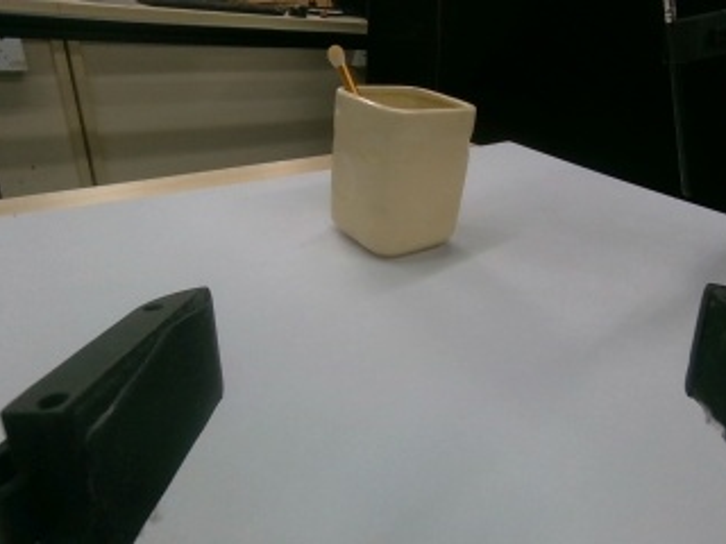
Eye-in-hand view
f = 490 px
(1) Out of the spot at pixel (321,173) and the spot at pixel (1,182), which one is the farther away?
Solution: The spot at pixel (1,182), I'd say.
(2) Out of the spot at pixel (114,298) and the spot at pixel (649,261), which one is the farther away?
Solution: The spot at pixel (649,261), I'd say.
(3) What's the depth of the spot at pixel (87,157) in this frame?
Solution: Close to 1.41 m.
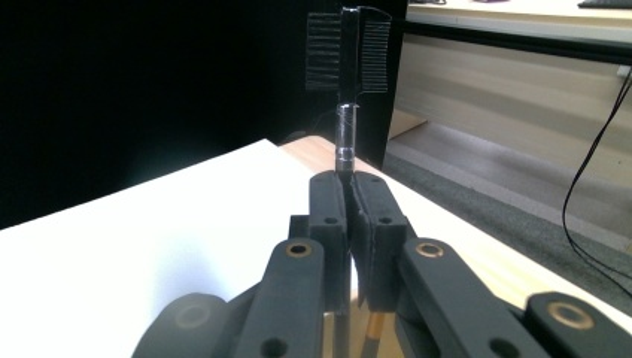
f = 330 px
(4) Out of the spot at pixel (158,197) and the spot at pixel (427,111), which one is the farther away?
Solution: The spot at pixel (427,111), I'd say.
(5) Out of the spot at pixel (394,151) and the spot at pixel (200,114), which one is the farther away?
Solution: The spot at pixel (394,151), I'd say.
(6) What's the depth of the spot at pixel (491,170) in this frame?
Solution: Close to 1.58 m.
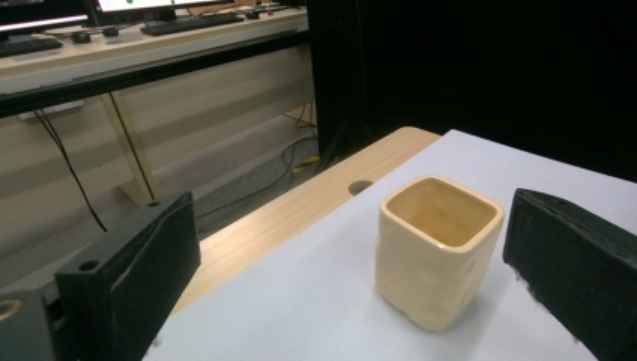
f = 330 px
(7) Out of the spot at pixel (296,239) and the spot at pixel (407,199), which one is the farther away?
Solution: The spot at pixel (296,239), I'd say.
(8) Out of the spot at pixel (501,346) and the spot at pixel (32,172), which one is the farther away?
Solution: The spot at pixel (32,172), I'd say.
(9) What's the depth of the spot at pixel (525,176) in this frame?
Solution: Close to 0.50 m.
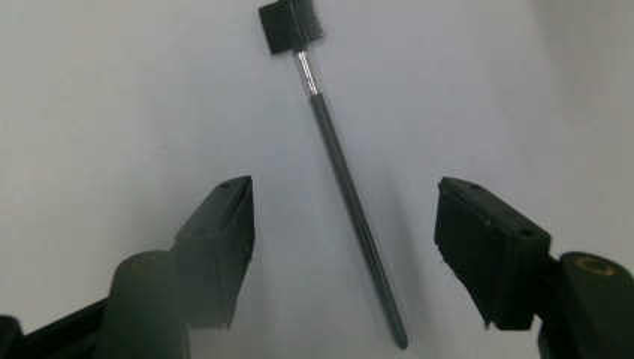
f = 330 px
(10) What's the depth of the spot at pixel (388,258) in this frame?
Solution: Close to 0.14 m.
